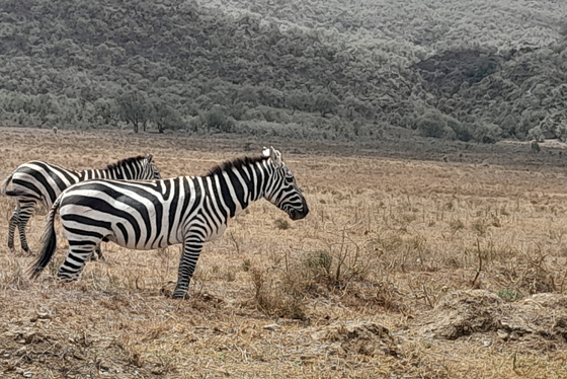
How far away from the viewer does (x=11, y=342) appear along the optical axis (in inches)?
236

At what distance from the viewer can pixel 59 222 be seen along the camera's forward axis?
50.1 ft

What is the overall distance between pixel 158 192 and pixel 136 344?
268cm

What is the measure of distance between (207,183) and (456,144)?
191ft

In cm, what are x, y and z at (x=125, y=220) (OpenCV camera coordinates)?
(-182, 36, 905)

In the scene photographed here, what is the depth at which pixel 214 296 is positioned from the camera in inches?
377

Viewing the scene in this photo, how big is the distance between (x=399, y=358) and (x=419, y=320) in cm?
188

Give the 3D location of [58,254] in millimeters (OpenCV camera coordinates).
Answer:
(-3450, 1003, 12101)

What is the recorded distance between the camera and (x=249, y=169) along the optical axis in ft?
33.3

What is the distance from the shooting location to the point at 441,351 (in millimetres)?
8001

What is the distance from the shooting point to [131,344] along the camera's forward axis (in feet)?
23.1

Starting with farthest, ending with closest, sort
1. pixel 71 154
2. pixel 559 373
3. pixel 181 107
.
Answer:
1. pixel 181 107
2. pixel 71 154
3. pixel 559 373

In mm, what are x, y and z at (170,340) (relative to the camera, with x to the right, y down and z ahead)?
(-1056, 1416, 7327)

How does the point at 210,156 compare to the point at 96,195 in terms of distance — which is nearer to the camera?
the point at 96,195

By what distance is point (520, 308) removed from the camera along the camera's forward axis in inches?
350

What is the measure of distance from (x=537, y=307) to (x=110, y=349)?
5.03 metres

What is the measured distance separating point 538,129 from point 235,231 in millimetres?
62622

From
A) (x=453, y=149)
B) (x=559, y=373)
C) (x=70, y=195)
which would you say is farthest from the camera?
(x=453, y=149)

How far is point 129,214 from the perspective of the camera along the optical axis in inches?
356

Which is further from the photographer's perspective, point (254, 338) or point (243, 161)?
point (243, 161)

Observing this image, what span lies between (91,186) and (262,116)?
64247mm

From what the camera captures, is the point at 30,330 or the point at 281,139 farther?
the point at 281,139

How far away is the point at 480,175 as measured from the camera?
124 feet
